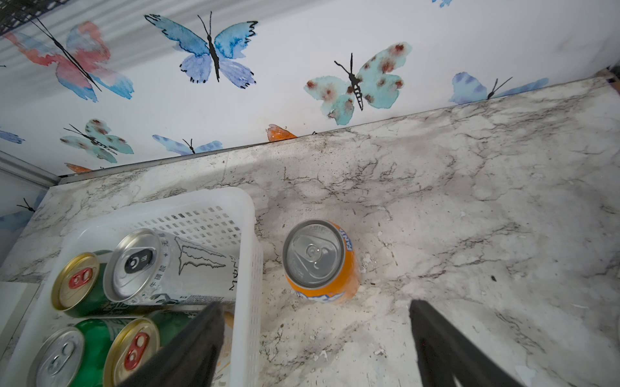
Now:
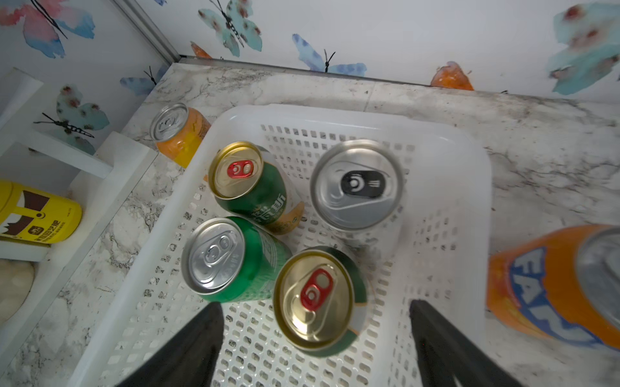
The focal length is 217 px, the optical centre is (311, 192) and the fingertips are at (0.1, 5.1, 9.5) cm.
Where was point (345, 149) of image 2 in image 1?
[131, 239]
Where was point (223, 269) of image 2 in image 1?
[65, 373]
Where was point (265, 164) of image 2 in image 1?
[101, 265]
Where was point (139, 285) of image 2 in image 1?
out of view
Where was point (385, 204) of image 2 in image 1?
[151, 269]
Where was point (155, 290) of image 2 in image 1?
out of view
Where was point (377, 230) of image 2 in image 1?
[151, 289]
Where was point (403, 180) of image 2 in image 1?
[161, 248]
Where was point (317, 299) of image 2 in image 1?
[136, 357]
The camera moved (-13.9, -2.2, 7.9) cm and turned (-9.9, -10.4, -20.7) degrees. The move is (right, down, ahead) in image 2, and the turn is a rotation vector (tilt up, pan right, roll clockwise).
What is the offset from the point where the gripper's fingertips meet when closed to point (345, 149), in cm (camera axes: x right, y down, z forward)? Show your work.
Match in image 1: (131, 239)
Lens distortion: small
With the camera's turn undone = (131, 239) rotated by (9.9, 10.4, 20.7) degrees = (191, 146)
Parallax in x = 191 - 345 = -154 px
Pixels from centre = 191 - 311 = -120 px
Depth = (focal length * move right - pixels from centre * move ahead) / parallax = (217 * (-13.9) - (-120) * 7.9) / (-154) = (-3016.3 - (-948)) / (-154) = -2068.3 / (-154) = 13.4 cm
Right of the camera: about 2.1 cm
Down from the camera: about -2.5 cm
From the fingertips = (right, down, depth) - fingertips = (2.1, -2.5, 13.4) - (0.1, 5.1, 9.5) = (2.0, -7.6, 3.9) cm
Would the fingertips close on that exact spot? no
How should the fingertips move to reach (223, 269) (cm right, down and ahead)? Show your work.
Match in image 1: (65, 373)
Lens distortion: small
With the camera's turn undone = (65, 373) rotated by (9.9, 10.4, 20.7) degrees = (125, 229)
Parallax in x = 125 - 223 = -98 px
Pixels from centre = 125 - 311 = -186 px
Depth = (focal length * move right - pixels from centre * move ahead) / parallax = (217 * (-13.9) - (-186) * 7.9) / (-98) = (-3016.3 - (-1469.4)) / (-98) = -1546.9 / (-98) = 15.8 cm
Right of the camera: about -6.4 cm
Down from the camera: about 5.3 cm
From the fingertips = (right, down, depth) - fingertips = (-6.4, 5.3, 15.8) - (0.1, 5.1, 9.5) = (-6.5, 0.2, 6.3) cm
Would the fingertips close on that exact spot? no
